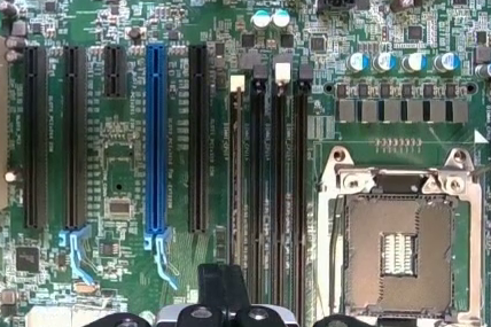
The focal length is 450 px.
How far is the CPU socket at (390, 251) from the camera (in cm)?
21.1
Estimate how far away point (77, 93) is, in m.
0.219
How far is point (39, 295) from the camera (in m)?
0.229
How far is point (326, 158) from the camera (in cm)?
21.9
